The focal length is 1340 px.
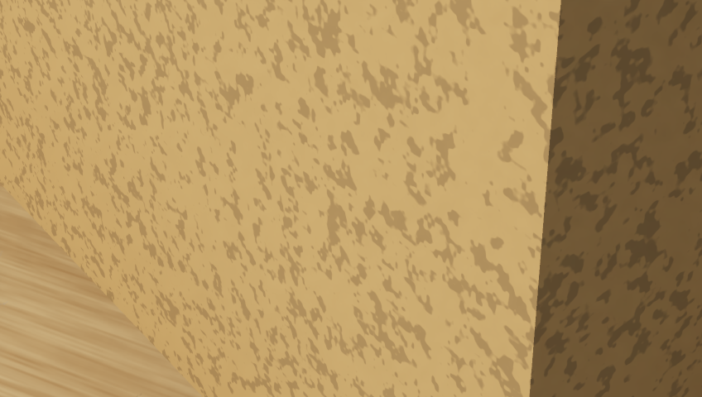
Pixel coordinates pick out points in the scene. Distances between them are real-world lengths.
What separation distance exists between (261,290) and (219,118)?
38mm

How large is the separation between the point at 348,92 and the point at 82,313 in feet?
0.52

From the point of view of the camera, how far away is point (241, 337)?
29.2 cm

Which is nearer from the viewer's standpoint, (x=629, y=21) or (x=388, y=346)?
(x=629, y=21)

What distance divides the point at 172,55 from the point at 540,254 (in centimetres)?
10.7

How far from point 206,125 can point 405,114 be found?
72mm

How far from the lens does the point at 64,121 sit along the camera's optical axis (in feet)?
1.11

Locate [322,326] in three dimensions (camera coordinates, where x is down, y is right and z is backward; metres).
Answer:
(0.025, -0.005, -0.257)

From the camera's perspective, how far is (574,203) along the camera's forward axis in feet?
0.62

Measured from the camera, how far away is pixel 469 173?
0.651ft

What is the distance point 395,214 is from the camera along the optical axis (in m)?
0.22

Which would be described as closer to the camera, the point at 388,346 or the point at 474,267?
the point at 474,267

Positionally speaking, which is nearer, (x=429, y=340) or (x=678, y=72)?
(x=678, y=72)

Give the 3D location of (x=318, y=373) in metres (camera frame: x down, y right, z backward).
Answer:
(0.035, -0.006, -0.267)

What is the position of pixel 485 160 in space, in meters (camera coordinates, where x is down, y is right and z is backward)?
(-0.005, 0.019, -0.194)

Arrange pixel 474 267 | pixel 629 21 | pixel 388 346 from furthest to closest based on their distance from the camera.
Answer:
1. pixel 388 346
2. pixel 474 267
3. pixel 629 21

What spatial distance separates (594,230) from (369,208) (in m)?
0.04

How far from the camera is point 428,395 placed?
0.764 ft

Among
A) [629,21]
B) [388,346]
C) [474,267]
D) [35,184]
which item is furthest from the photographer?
[35,184]

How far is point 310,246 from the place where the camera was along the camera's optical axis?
250 mm

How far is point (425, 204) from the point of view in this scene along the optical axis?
211 mm

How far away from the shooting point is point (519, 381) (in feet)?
0.68

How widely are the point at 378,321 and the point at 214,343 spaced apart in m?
0.08
